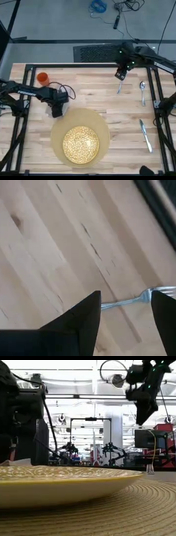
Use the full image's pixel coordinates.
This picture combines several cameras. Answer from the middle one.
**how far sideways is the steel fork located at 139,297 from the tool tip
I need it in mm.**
right by 42

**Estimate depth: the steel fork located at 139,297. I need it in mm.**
293

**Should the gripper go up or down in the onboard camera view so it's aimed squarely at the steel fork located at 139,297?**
down

